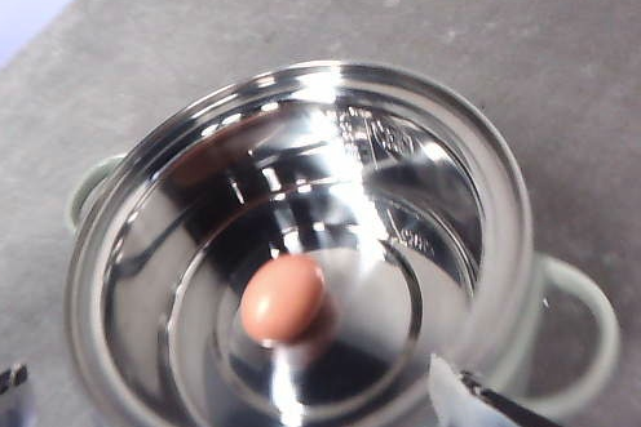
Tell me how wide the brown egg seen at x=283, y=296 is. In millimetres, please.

Around 47 millimeters, I'd say.

